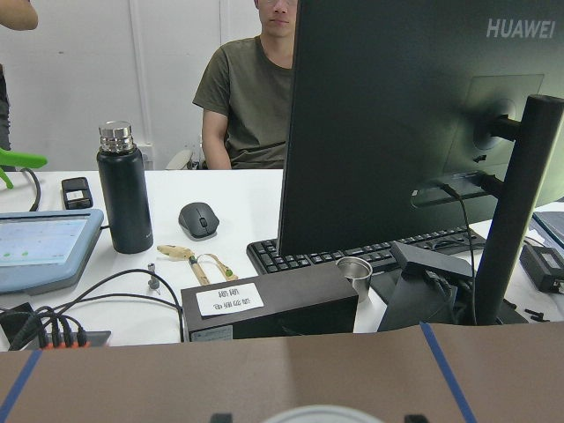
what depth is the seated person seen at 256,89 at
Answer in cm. 134.2 centimeters
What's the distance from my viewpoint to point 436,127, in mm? 473 millimeters
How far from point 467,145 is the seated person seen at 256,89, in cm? 94.9 centimeters
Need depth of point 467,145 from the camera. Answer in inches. 19.9 inches
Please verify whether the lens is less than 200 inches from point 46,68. yes
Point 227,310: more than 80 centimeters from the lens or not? no
